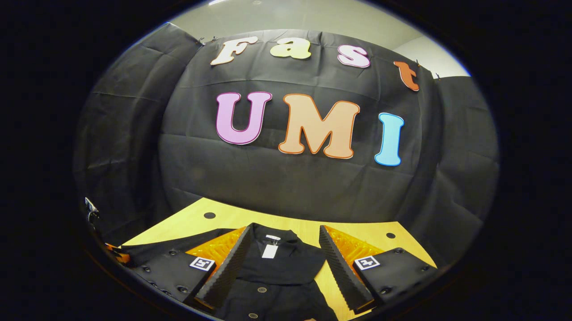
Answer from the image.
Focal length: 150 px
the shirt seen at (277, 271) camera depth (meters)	0.319
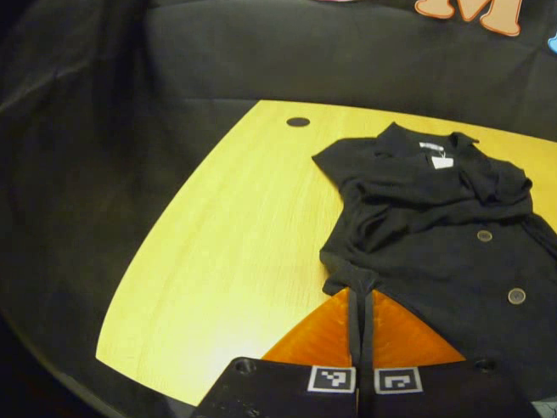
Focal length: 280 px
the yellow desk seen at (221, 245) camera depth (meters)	0.331
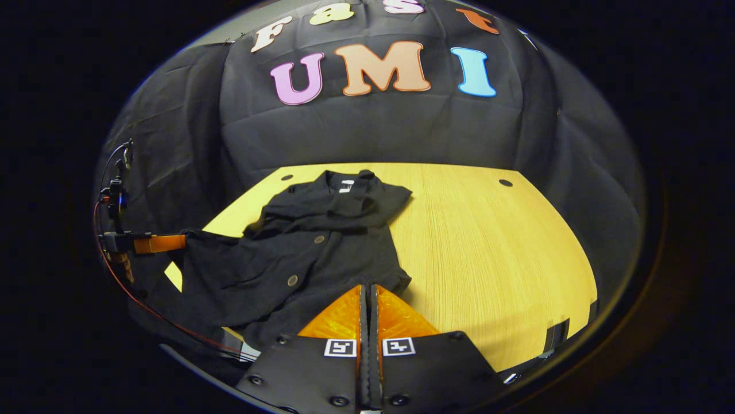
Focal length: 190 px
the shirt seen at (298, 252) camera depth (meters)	0.300
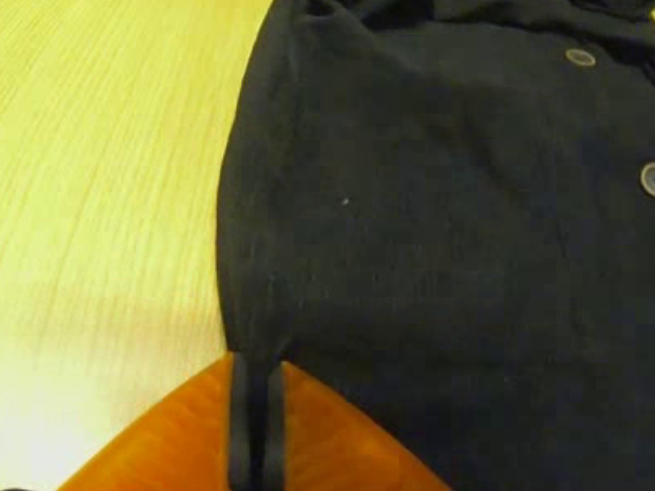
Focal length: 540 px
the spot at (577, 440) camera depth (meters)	0.163
